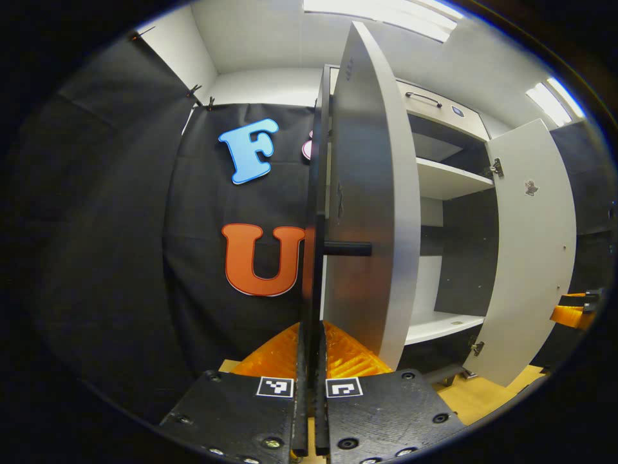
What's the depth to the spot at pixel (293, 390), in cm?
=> 6.2 cm.
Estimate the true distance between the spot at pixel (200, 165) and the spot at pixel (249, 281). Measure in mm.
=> 550 mm.
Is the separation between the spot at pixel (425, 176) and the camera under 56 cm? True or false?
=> True.
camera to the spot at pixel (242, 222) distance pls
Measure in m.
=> 0.719 m.
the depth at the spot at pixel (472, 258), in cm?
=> 47.4 cm.
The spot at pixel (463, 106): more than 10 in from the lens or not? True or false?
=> True.
